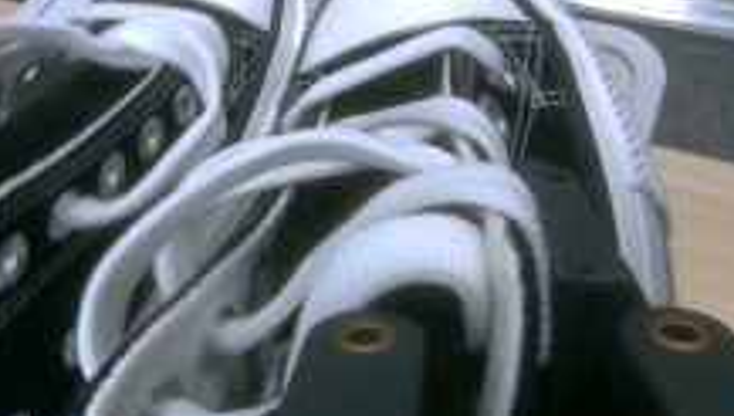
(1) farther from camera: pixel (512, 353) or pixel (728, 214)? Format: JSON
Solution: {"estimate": "pixel (728, 214)"}
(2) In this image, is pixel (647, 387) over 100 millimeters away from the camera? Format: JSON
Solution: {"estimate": false}
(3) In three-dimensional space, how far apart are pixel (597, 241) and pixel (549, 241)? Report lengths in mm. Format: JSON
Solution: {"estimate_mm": 6}
